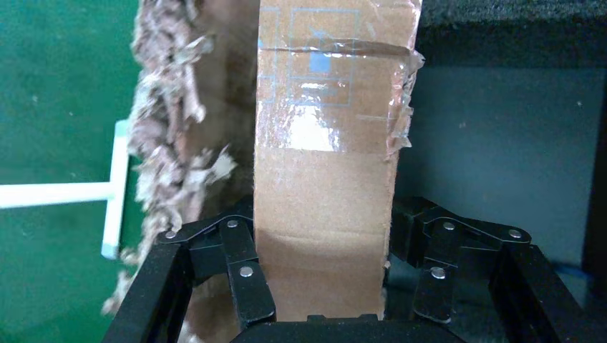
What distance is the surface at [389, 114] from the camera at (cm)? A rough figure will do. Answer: The camera is 11cm from the surface at [389, 114].
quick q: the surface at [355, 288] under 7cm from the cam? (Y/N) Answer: N
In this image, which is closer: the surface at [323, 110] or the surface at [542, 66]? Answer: Pretty sure it's the surface at [323, 110].
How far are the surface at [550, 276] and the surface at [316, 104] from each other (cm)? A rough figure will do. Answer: It's about 9cm.
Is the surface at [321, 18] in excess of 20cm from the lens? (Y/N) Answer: N
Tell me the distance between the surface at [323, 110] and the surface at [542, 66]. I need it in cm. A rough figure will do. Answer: Around 23cm.
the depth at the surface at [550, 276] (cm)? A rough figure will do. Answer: The camera is 9cm from the surface at [550, 276].
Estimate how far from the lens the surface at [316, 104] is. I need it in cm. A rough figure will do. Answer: Approximately 11cm.
